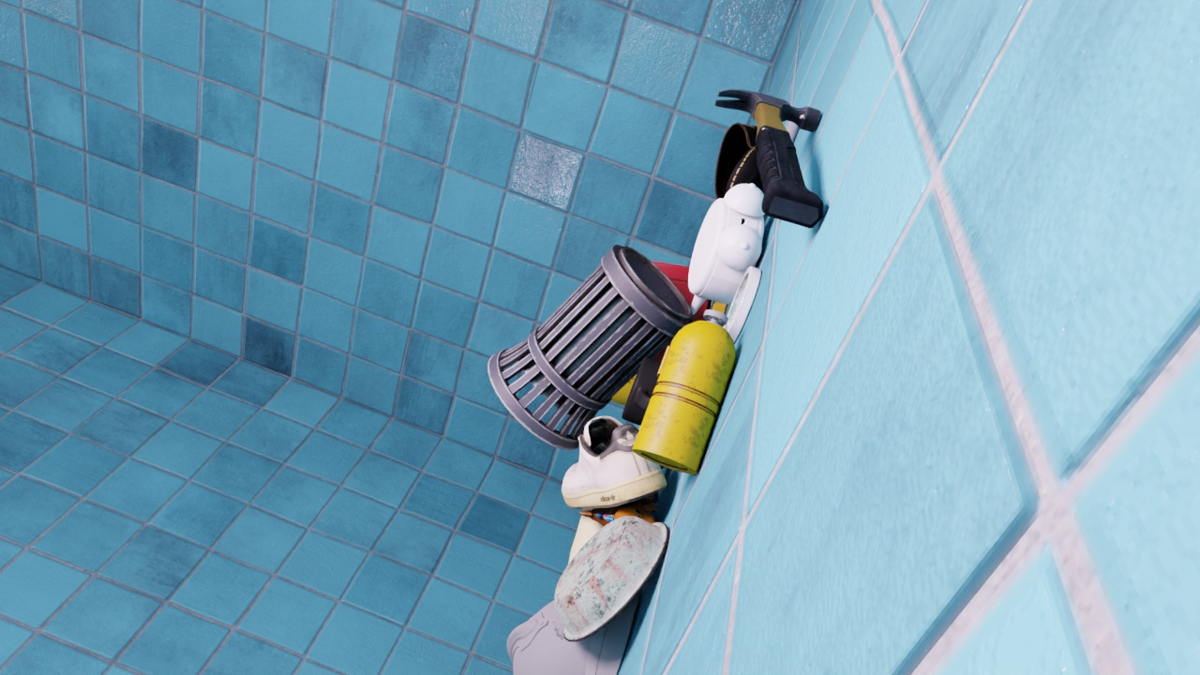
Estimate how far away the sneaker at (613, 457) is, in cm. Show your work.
Edges: (561, 481), (666, 481)
Actual size parallel to the image plane: about 12.9 cm
Size in pixels = 666 - 561 = 105 px
Focal length: about 860 px
Distance from the camera = focal length * actual size / size in pixels = 860 * 12.9 / 105 = 105.7 cm
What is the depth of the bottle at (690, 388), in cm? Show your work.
Edges: (713, 322), (664, 466)
Actual size parallel to the image plane: about 15.6 cm
Size in pixels = sqrt((713 - 664)^2 + (466 - 322)^2) = 152 px
Distance from the camera = focal length * actual size / size in pixels = 860 * 15.6 / 152 = 88.3 cm
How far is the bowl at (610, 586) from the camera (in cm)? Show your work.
Edges: (663, 524), (563, 634)
Actual size parallel to the image plane: about 15.7 cm
Size in pixels = sqrt((663 - 563)^2 + (634 - 524)^2) = 149 px
Distance from the camera = focal length * actual size / size in pixels = 860 * 15.7 / 149 = 90.6 cm
